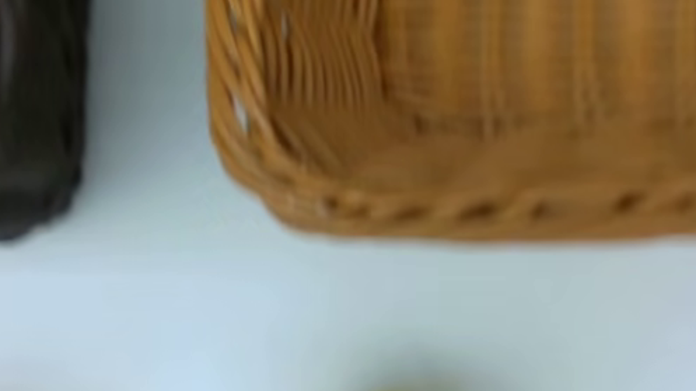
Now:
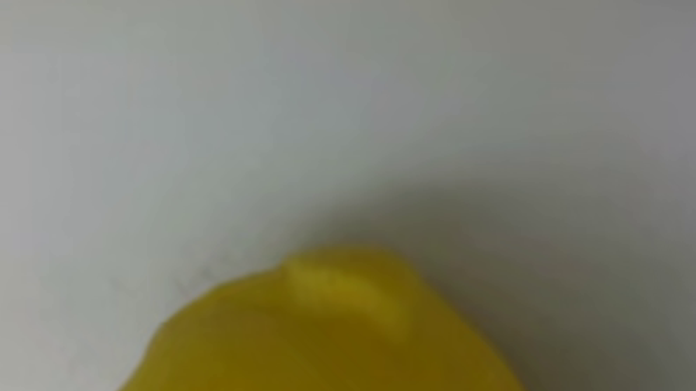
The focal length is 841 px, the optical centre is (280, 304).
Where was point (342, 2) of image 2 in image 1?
[401, 287]
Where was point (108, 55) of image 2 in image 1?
[276, 289]
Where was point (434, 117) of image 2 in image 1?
[440, 351]
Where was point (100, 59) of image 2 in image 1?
[271, 291]
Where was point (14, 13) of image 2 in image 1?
[231, 260]
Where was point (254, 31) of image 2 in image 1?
[354, 292]
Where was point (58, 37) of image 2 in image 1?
[251, 276]
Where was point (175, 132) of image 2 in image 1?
[303, 334]
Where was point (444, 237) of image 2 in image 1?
out of view
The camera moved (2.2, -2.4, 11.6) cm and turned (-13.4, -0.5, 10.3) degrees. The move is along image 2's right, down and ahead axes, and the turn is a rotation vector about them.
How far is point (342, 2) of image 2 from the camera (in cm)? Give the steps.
Same point in image 1: (401, 287)
Lens distortion: small
Without the rotation = (401, 287) rotated by (13.4, 0.5, -10.3) degrees = (390, 63)
Shift in y = 63 - 2 = 61 px
Pixels from centre = 63 - 304 = -241 px
Depth = (focal length * move down - pixels from centre * move ahead) / shift = (841 * (-2.4) - (-241) * 11.6) / 61 = (-2018.4 - (-2795.6)) / 61 = 777.2 / 61 = 12.7 cm
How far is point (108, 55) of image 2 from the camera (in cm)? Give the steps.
Same point in image 1: (276, 289)
Lens distortion: small
Without the rotation = (276, 289) rotated by (13.4, 0.5, -10.3) degrees = (263, 89)
Shift in x = 263 - 108 = 155 px
Pixels from centre = 263 - 280 = -17 px
Depth = (focal length * move right - pixels from centre * move ahead) / shift = (841 * 2.2 - (-17) * 11.6) / 155 = (1850.2 - (-197.2)) / 155 = 2047.4 / 155 = 13.2 cm
